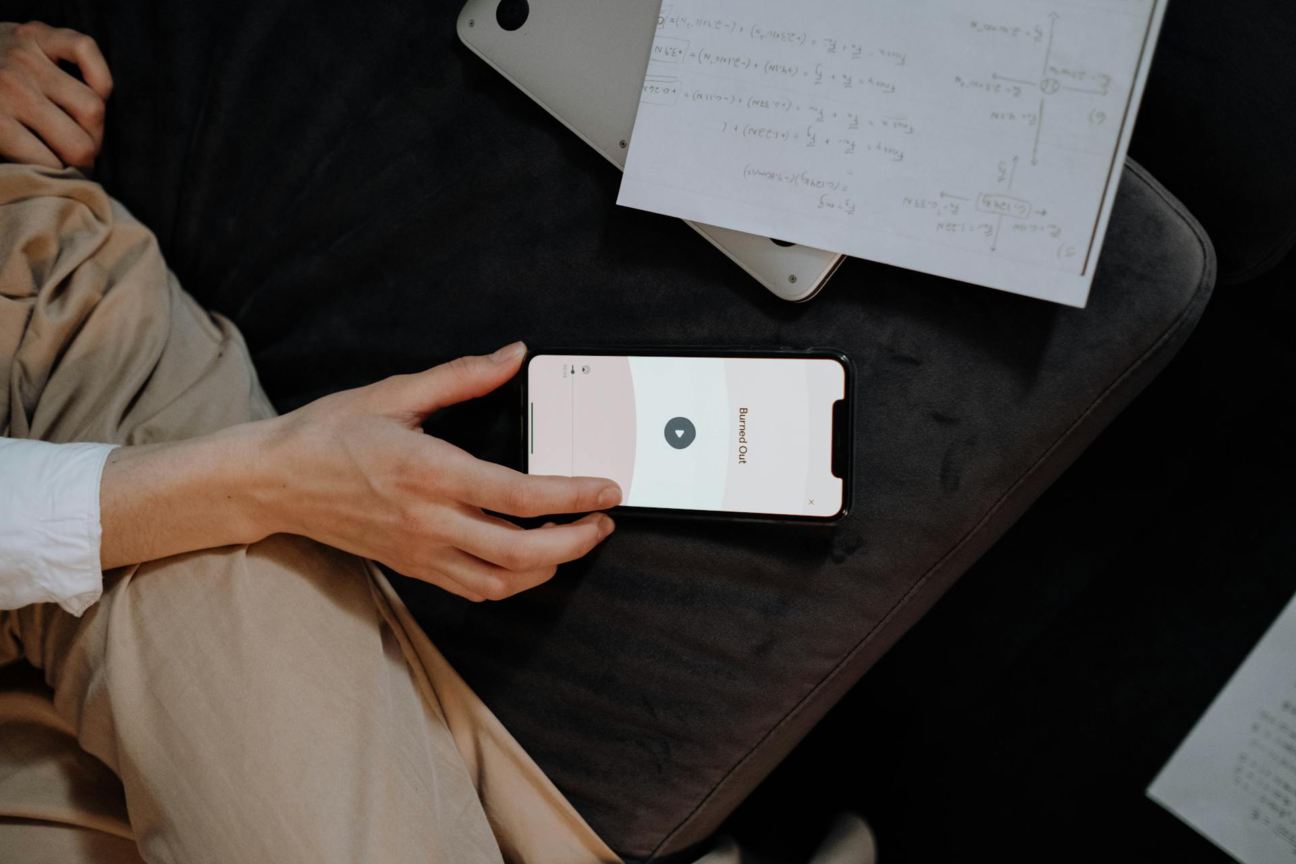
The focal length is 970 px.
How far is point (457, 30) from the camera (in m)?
0.459
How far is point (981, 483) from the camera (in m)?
0.404
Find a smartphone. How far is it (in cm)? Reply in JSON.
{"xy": [696, 429], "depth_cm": 42.6}
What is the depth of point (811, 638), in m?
0.419
